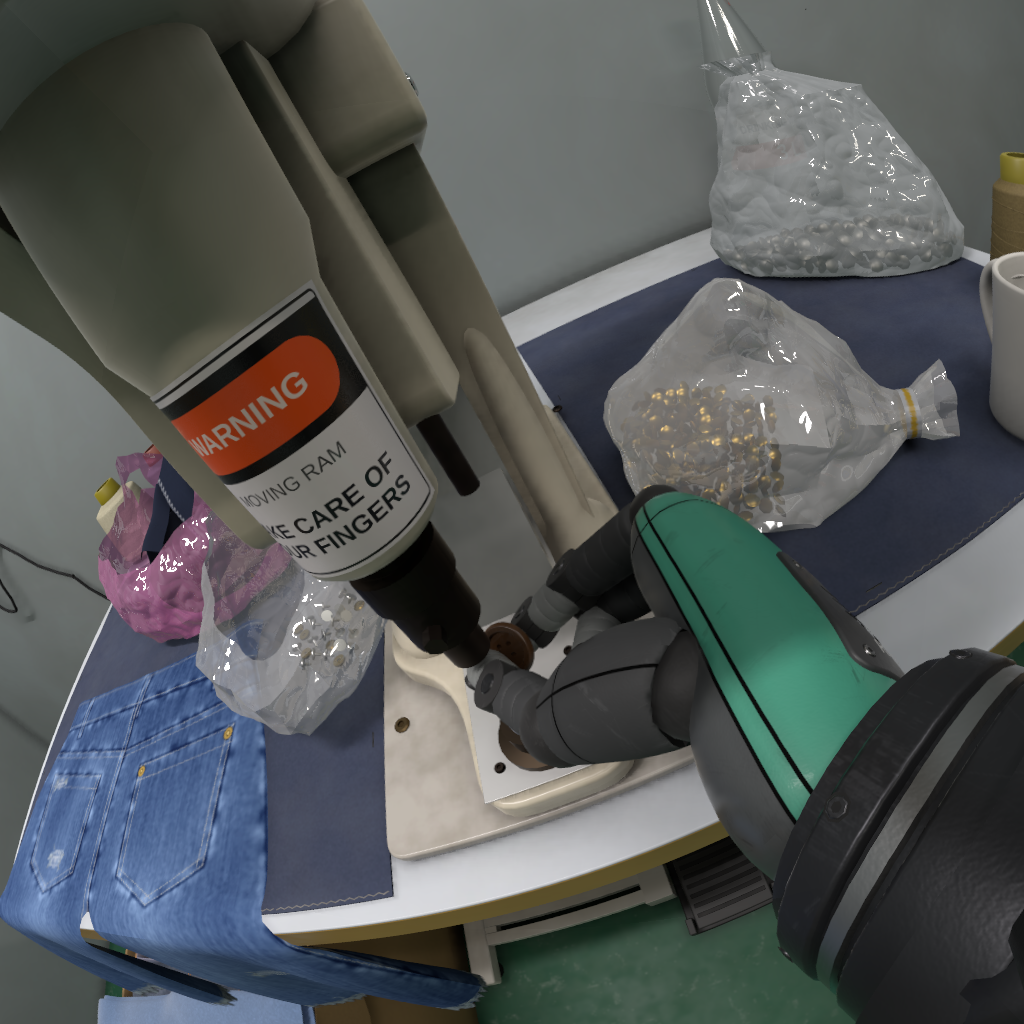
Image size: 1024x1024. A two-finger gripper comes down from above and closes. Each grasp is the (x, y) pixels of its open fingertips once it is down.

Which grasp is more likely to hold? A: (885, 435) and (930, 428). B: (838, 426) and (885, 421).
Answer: A

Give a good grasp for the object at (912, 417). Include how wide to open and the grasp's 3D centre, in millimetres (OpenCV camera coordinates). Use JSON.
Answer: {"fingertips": [[885, 436], [932, 430]], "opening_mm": 32, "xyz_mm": [236, -47, 253]}

